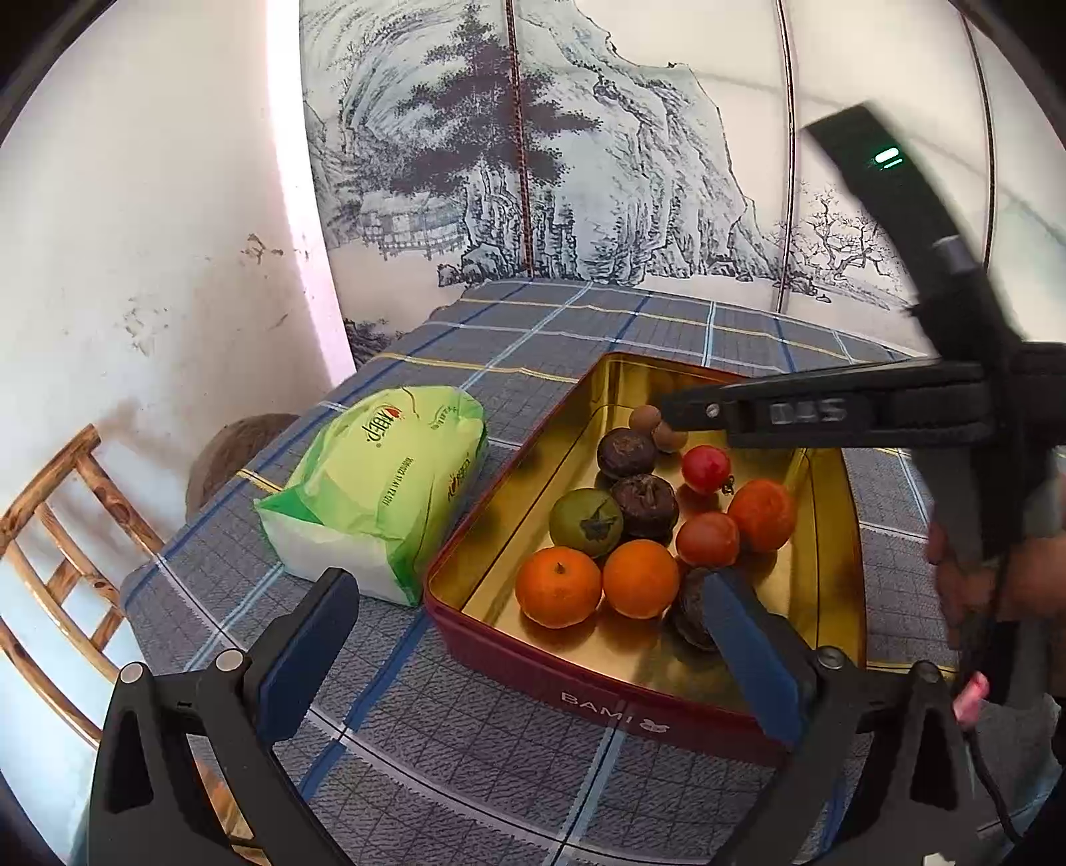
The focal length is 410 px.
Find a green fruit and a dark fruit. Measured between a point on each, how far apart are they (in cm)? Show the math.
Green fruit: at (585, 522), depth ≈ 19.1 cm
Dark fruit: at (645, 509), depth ≈ 20.4 cm
Offset across the image ≈ 3.3 cm
Depth offset = 20.4 - 19.1 = 1.3 cm
Distance = √(offset across the image² + depth offset²) = √(3.3² + 1.3²) = 3.5 cm
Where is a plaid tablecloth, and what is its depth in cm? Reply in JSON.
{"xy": [466, 747], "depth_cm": 13.4}
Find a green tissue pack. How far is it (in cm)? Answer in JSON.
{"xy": [380, 492], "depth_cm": 18.1}
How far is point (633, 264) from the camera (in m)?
0.682
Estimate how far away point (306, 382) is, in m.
0.922
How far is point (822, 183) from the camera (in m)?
0.469
